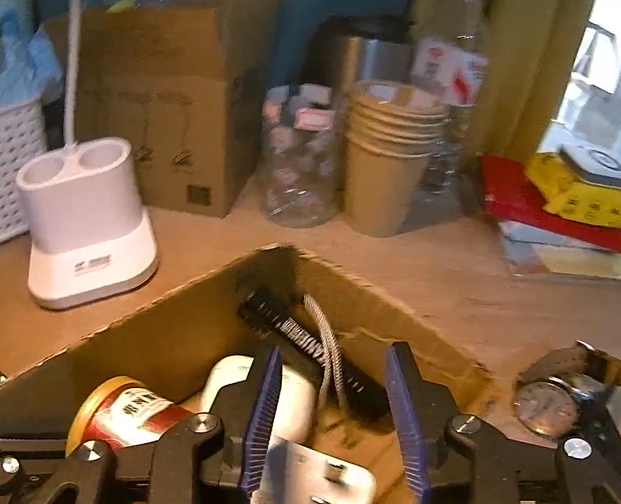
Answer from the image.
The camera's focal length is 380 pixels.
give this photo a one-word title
clutter

If you measured from the camera, would the open cardboard box @ [167, 336] or the point at [146, 203] be closer?
the open cardboard box @ [167, 336]

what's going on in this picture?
a dark two-fingered gripper is held over an open cardboard box with a red can, a black tube-like object and some white items in it, on a table with paper cups, a clear container and other odds and ends.

Could you tell me how far apart the brown carton @ [173, 97] and the point at [307, 143] really are, in centimeters?
10.6 cm

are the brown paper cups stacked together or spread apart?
stacked together

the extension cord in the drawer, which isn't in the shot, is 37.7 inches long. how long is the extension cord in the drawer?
it's 37.7 inches long.

Range to the point @ [320, 490], in centimeters?
10.6 cm

